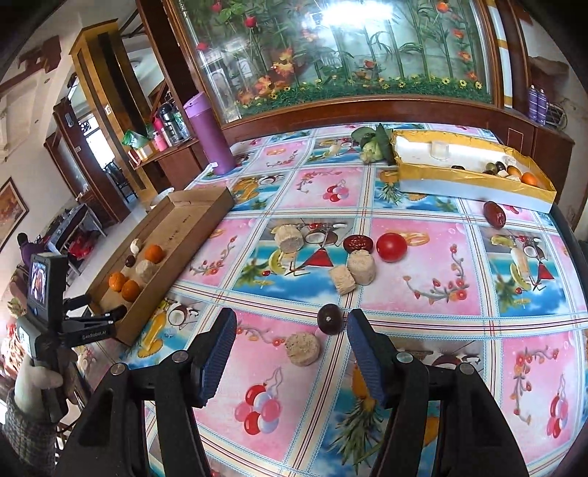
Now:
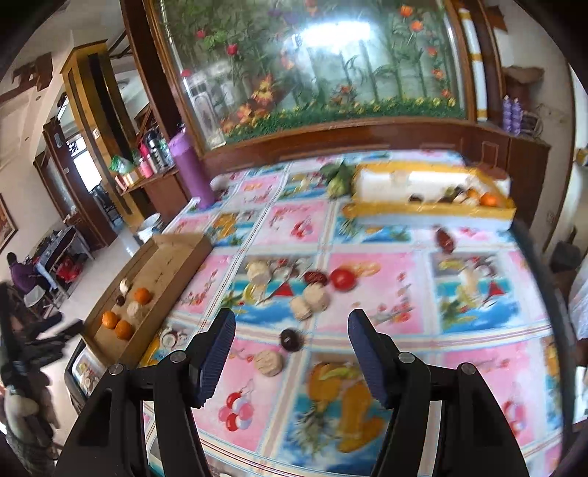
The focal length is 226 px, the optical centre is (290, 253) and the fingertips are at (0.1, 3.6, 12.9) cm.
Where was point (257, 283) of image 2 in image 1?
[286, 249]
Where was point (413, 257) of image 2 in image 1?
[463, 229]
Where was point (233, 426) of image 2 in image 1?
[253, 428]
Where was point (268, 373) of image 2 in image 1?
[304, 361]
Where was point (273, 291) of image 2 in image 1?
[306, 260]
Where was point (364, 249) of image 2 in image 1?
[409, 216]
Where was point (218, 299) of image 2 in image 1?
[238, 268]
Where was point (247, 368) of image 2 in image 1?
[274, 355]
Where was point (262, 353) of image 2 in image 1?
[295, 335]
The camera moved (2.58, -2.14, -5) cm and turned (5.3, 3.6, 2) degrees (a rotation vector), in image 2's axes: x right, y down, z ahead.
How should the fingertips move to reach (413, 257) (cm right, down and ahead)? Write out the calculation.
In image 1: (463, 229)
Lens distortion: too large to triangulate
Depth by eye ~ 28.0 cm
Right of the camera ~ 17.0 cm
Down from the camera ~ 0.6 cm
Offset = (right, down, depth) - fingertips = (17.0, 0.6, 28.0) - (0.1, 3.6, 12.9) = (16.9, -3.0, 15.1) cm
Would closing now pinch that exact spot? no
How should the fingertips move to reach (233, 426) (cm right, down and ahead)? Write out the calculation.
In image 1: (253, 428)
Lens distortion: too large to triangulate
Depth by eye ~ 17.6 cm
Right of the camera ~ -5.9 cm
Down from the camera ~ 17.7 cm
Offset = (right, down, depth) - fingertips = (-5.9, 17.7, 17.6) - (0.1, 3.6, 12.9) = (-6.0, 14.1, 4.7) cm
Would closing now pinch that exact spot? no
